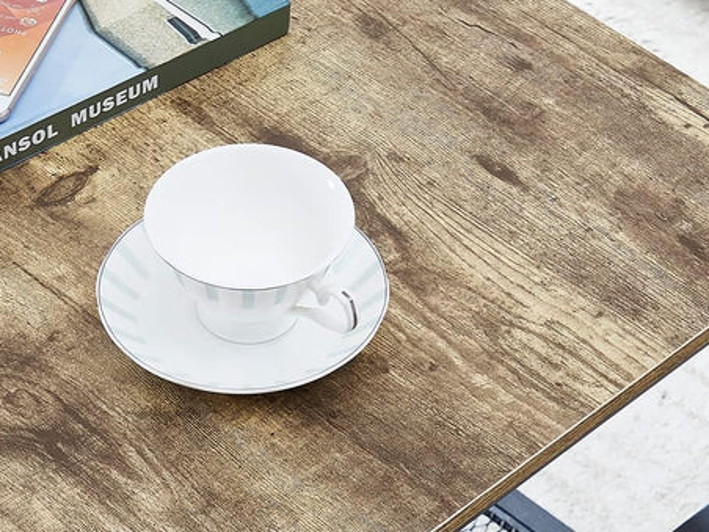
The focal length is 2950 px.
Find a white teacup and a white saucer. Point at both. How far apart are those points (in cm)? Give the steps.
White teacup: pixel (254, 239), depth ≈ 159.3 cm
White saucer: pixel (214, 358), depth ≈ 154.8 cm
Offset across the image ≈ 6.9 cm
Depth offset = 159.3 - 154.8 = 4.5 cm
Straight-line distance = √(offset across the image² + depth offset²) = √(6.9² + 4.5²) = 8.2 cm
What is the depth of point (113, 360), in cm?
156.1
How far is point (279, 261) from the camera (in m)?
1.589
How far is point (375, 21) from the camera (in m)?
1.761
